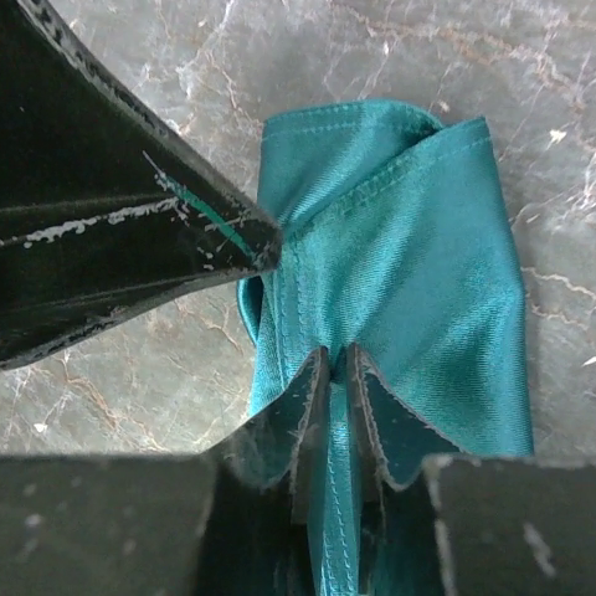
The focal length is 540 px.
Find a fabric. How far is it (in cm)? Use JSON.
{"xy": [395, 279], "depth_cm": 15.0}
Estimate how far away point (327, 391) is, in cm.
13.6
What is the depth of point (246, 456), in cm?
7.8
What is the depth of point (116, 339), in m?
0.213
